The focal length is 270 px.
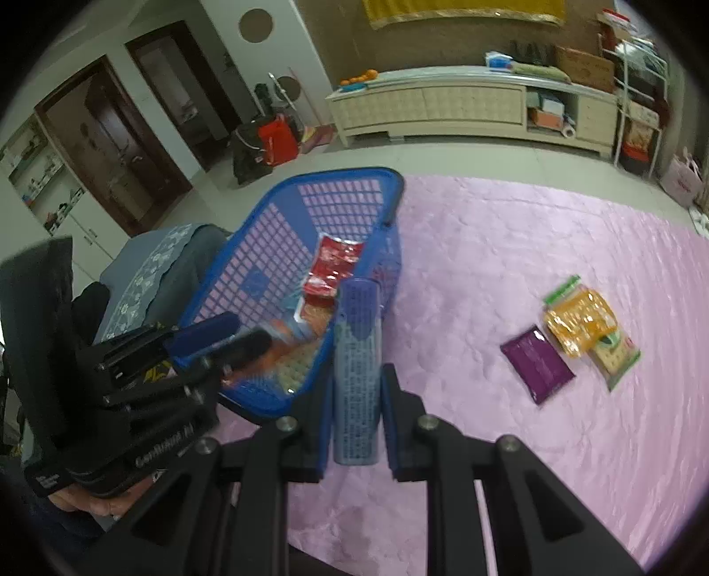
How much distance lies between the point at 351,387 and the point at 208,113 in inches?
150.84

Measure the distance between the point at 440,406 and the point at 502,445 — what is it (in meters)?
0.18

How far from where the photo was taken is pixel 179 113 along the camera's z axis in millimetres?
2410

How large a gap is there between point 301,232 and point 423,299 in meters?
0.18

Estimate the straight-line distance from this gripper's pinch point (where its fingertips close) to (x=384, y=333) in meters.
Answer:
0.17

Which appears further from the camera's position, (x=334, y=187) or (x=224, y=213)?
(x=224, y=213)

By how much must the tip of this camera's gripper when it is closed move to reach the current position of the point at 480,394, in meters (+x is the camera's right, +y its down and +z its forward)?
(0.115, 0.050, 0.097)

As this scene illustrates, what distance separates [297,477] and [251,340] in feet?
0.31

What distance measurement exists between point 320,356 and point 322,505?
172 mm

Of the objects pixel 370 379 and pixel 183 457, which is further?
pixel 370 379

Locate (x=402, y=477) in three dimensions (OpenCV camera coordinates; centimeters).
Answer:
(1.3, 5.1, 6.6)

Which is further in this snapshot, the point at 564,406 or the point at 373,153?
the point at 373,153

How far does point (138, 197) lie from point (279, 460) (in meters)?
3.74

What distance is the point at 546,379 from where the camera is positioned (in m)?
0.20

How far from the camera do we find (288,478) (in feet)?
0.21

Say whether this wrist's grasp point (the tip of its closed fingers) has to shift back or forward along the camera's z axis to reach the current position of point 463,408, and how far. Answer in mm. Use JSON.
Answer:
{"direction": "forward", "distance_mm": 95}

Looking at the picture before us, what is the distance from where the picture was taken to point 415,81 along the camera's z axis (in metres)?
1.01

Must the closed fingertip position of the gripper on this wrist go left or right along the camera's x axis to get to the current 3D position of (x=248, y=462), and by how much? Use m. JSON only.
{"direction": "left", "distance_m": 0.029}

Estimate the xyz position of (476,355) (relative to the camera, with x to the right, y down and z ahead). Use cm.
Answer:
(11.9, 5.3, 24.7)

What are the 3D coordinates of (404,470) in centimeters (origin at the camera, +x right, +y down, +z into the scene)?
(1.4, 4.7, 6.5)

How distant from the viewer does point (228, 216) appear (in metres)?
1.51

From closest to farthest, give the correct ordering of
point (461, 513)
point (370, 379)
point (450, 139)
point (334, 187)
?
point (461, 513)
point (370, 379)
point (334, 187)
point (450, 139)

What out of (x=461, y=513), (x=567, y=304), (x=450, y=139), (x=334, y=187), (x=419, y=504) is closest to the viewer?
(x=461, y=513)

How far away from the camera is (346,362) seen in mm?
102

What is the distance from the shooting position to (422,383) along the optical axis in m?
0.25

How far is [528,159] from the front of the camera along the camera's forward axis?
1006mm

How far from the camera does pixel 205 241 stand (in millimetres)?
650
